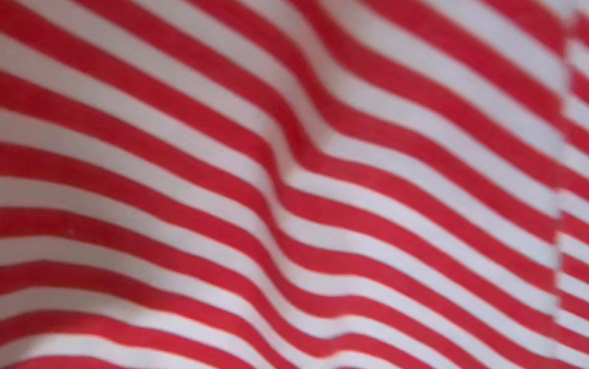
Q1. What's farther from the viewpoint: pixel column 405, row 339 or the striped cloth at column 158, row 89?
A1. pixel column 405, row 339

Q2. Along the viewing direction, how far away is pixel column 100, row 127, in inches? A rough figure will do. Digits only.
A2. 4

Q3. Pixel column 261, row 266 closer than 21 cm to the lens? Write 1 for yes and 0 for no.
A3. 1

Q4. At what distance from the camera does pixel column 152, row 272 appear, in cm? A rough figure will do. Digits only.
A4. 11

